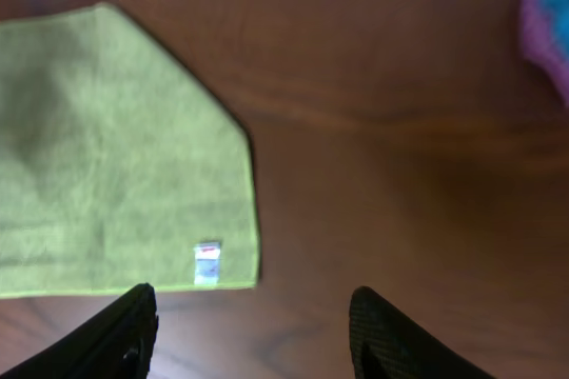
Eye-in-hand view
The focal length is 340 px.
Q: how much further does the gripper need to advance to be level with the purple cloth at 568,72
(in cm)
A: About 24.8 cm, forward only.
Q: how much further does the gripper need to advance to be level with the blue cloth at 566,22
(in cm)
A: About 26.8 cm, forward only.
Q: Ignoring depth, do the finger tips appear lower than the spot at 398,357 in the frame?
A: No.
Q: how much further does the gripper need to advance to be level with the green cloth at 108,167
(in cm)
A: About 25.0 cm, forward only.
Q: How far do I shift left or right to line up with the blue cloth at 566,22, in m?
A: Approximately 0.280 m to the right.
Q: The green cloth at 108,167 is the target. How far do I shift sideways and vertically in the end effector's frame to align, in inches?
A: It's 5.8 in to the left and 2.1 in down.
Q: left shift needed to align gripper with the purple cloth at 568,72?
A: no
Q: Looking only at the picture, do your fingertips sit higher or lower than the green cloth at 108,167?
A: In the picture, the fingertips appear lower than the green cloth at 108,167.
